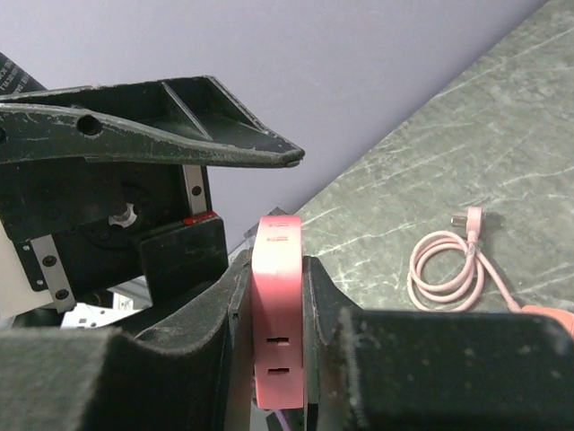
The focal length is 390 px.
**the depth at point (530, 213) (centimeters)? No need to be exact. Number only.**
46

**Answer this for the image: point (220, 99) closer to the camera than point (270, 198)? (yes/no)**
yes

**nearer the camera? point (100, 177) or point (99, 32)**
point (100, 177)

